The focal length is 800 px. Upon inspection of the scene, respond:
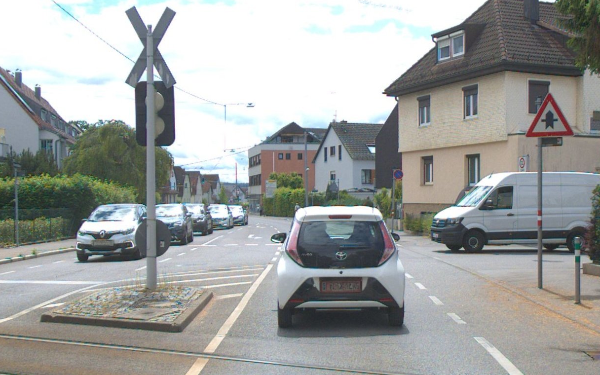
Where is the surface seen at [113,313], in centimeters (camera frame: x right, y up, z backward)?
(-244, -158, -1050)

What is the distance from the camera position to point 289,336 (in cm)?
948

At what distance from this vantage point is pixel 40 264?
22.8 m

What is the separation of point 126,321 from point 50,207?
2948cm

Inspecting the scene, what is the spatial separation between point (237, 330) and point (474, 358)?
314cm

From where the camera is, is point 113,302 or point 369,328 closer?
point 369,328

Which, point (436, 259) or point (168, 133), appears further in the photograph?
point (436, 259)

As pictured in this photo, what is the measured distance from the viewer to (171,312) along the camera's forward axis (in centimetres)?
1062

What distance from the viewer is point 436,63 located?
38.7 m

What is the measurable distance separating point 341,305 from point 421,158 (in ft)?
102

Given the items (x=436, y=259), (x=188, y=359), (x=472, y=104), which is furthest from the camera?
(x=472, y=104)

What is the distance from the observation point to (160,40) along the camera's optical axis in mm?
13058

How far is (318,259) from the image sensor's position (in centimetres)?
939

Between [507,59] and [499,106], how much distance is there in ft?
6.31

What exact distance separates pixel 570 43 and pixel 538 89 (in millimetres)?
19926

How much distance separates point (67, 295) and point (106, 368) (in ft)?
19.9

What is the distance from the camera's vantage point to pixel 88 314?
1053 centimetres

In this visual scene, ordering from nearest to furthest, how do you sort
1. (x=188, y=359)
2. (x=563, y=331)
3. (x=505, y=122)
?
(x=188, y=359)
(x=563, y=331)
(x=505, y=122)

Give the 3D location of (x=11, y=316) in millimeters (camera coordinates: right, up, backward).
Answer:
(-4058, -1730, -11348)

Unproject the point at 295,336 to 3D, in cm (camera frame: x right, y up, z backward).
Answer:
(-5, -169, -945)

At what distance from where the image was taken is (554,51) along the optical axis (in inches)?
1385

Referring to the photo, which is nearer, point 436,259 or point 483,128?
point 436,259

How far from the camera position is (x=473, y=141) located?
35.4 meters
